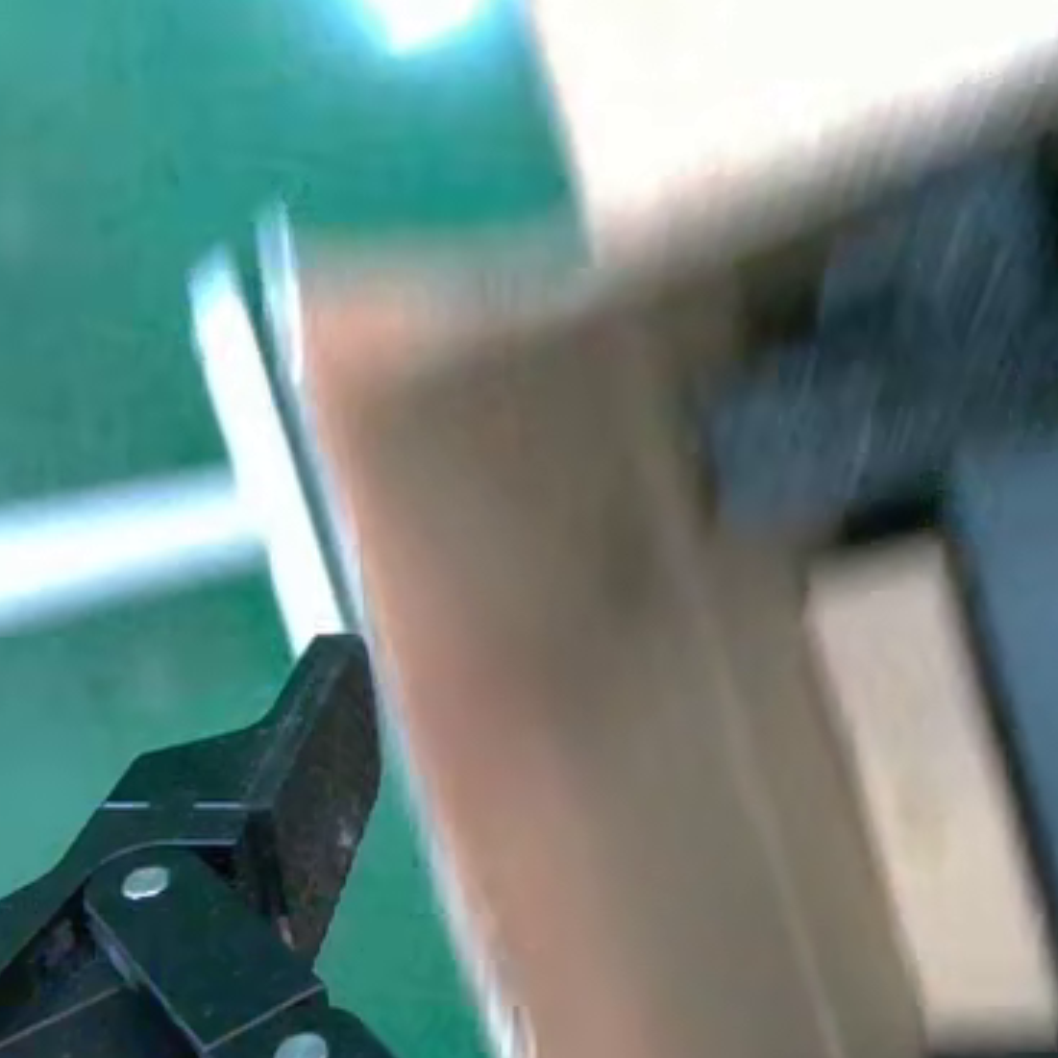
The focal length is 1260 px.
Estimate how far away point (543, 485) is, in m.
0.29
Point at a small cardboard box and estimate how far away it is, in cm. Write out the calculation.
Position in the image: (923, 797)
Opposite edges: (868, 548), (1006, 1051)
Size in pixels = sqrt((1006 - 868)**2 + (1051 - 548)**2) = 522 px
True size ~ 18.8 cm
Depth = focal length * true size / size in pixels = 1260 * 18.8 / 522 = 45.4 cm
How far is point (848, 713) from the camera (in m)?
0.43
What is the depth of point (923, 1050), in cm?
44.5
